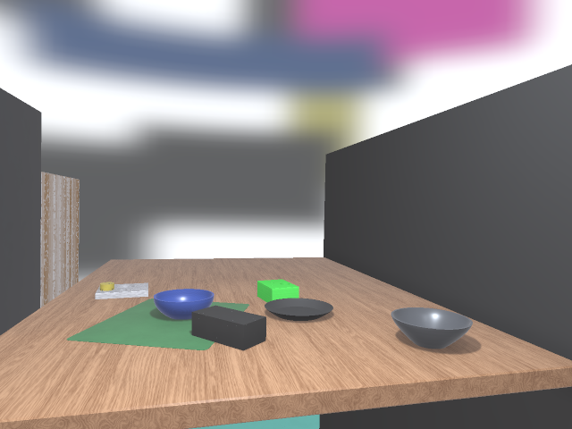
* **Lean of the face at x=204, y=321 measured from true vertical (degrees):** 0 deg
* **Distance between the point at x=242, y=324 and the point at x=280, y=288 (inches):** 11 inches
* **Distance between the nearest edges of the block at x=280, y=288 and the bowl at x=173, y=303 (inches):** 5 inches
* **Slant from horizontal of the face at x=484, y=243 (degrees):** 90 deg
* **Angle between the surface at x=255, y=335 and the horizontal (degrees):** 90 deg
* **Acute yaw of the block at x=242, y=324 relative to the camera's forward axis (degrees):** 55 deg
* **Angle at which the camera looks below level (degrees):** 1 deg
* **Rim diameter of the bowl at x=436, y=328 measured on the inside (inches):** 5 inches
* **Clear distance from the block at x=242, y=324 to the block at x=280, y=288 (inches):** 7 inches
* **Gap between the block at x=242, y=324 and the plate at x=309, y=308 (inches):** 4 inches
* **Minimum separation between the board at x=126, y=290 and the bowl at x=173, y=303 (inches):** 5 inches
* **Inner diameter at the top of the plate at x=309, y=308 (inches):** 5 inches
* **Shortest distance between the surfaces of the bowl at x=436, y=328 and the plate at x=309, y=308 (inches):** 5 inches
